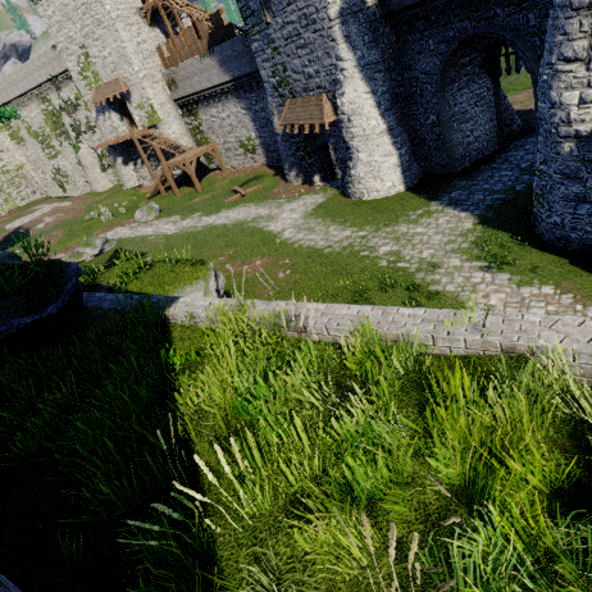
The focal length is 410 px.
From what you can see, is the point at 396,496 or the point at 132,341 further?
the point at 132,341

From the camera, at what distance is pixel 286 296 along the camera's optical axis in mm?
16709

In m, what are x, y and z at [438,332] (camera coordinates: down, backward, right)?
(0.42, -5.01, 1.73)

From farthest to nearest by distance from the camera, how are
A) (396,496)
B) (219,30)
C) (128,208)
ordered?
(128,208), (219,30), (396,496)

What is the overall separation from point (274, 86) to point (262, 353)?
2503 centimetres

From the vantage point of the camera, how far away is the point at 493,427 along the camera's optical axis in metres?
3.73

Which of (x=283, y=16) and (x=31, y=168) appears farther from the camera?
(x=31, y=168)

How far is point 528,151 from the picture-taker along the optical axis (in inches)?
826

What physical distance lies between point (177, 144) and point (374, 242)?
2779 centimetres

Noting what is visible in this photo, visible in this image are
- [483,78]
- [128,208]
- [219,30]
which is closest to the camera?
[483,78]

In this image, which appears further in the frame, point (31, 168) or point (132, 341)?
point (31, 168)

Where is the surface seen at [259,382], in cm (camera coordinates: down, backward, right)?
(94, -467, -41)

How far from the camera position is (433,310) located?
5.36m

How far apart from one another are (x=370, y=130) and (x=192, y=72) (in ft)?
71.7

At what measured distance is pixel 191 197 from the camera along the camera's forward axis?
35352 mm

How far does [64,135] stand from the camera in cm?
5126

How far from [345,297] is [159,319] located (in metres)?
8.81

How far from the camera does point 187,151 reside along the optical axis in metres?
37.9

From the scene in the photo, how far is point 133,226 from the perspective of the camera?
3440 centimetres

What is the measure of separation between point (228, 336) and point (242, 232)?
18.7m

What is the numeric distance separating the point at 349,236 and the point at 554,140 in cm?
924

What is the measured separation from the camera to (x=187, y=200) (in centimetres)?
3510

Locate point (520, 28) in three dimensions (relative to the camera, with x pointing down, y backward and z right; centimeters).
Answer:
(-1020, -1471, 857)
